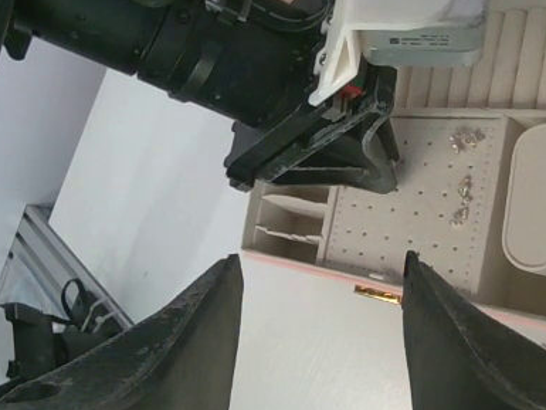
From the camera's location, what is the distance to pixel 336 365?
45.1 centimetres

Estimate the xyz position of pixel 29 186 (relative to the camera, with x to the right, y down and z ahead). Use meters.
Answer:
(-0.325, -0.025, 0.850)

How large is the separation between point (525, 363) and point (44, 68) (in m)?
0.805

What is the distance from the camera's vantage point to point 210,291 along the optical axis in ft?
0.389

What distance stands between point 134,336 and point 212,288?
0.025 metres

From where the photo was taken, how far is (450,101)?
0.343 meters

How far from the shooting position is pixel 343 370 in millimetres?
446

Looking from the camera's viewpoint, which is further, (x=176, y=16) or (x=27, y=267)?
(x=27, y=267)

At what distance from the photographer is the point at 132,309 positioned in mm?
648

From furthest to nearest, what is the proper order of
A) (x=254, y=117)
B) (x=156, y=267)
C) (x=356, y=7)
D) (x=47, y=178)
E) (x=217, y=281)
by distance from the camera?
1. (x=47, y=178)
2. (x=156, y=267)
3. (x=254, y=117)
4. (x=356, y=7)
5. (x=217, y=281)

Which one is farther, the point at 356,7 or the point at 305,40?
the point at 305,40

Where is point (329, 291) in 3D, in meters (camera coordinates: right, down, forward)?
(0.044, 0.066, 0.468)

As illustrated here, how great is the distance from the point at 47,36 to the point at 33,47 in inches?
23.35

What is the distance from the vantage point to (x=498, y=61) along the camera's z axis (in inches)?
12.79

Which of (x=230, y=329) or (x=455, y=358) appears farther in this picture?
(x=230, y=329)

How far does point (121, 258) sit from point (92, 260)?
58mm

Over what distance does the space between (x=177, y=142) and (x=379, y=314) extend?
1.007 feet

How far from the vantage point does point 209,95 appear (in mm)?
257

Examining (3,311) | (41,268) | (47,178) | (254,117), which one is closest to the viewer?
(254,117)

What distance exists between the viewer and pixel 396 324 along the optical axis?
421 millimetres

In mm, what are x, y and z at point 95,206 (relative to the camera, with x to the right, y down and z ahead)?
(-206, 2, 737)

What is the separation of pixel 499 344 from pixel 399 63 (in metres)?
0.155

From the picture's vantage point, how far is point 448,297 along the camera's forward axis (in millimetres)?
113
